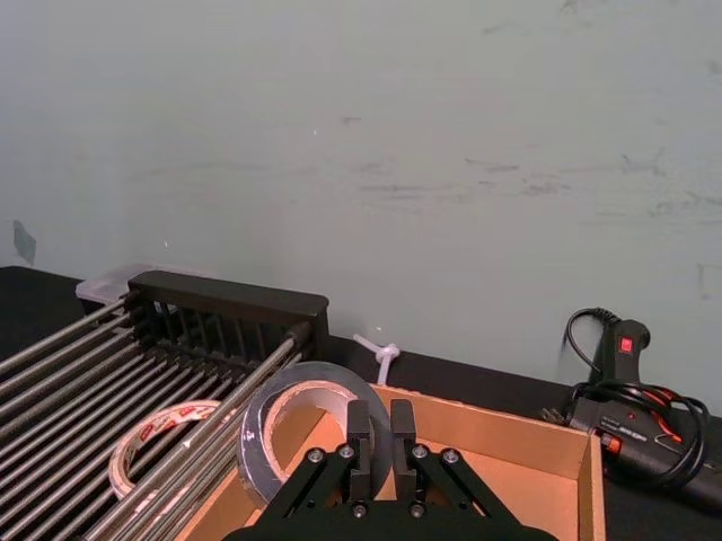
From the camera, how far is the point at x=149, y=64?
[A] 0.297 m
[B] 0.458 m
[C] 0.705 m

B

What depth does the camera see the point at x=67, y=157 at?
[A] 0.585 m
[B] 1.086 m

A

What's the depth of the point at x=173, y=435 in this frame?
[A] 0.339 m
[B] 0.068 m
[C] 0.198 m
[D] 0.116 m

A

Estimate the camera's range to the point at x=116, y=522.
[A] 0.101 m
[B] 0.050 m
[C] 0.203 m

C

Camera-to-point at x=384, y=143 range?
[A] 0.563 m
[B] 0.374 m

B

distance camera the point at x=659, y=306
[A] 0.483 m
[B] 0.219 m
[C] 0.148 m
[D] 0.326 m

D

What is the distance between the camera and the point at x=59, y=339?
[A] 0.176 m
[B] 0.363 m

B

